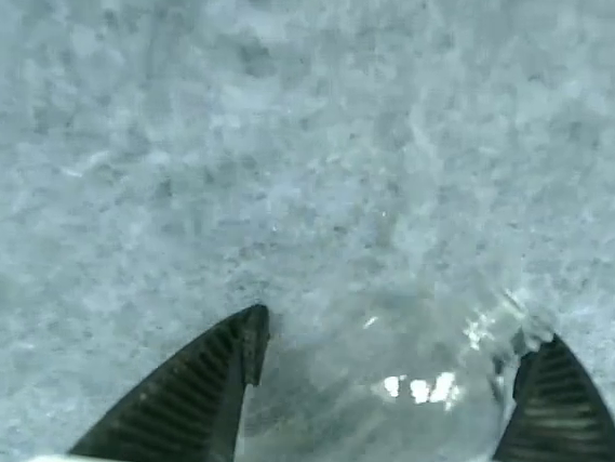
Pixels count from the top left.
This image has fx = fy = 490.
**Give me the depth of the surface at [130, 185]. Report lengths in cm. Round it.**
10 cm.

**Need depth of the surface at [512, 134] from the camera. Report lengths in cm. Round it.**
10 cm.

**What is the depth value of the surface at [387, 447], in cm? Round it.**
14 cm.

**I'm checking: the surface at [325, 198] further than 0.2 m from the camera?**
Nope.

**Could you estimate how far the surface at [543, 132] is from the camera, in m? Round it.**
0.10 m.

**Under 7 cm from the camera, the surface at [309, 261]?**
Nope.

